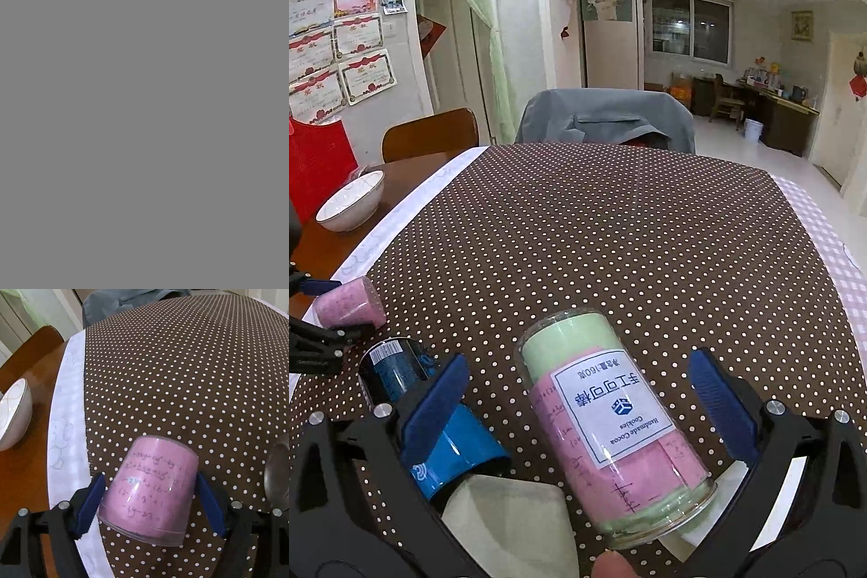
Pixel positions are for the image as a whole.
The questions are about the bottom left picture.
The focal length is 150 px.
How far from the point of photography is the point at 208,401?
0.157m

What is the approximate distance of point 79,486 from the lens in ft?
0.509

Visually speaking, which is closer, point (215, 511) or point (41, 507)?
point (215, 511)

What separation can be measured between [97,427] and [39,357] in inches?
22.33

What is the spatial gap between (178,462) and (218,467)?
57mm

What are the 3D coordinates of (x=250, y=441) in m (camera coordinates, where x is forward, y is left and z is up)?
(0.127, -0.106, -0.008)

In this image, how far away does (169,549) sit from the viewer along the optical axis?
0.351 feet

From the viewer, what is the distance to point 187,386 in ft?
0.565

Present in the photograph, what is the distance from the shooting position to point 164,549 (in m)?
0.108

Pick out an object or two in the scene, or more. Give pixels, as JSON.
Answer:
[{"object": "white bowl", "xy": [10, 415]}]

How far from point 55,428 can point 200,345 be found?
0.842 ft

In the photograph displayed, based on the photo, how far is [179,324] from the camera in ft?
0.798

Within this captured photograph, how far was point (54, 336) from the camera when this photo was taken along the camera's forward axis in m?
0.437

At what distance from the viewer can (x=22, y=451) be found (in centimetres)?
21.2

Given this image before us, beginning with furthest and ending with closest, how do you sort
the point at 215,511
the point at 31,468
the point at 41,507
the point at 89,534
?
the point at 31,468, the point at 41,507, the point at 89,534, the point at 215,511

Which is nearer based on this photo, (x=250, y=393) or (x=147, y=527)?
(x=147, y=527)

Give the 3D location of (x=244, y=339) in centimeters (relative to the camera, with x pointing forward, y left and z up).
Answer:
(18.8, -17.4, 16.6)

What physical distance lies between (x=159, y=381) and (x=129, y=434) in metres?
0.079
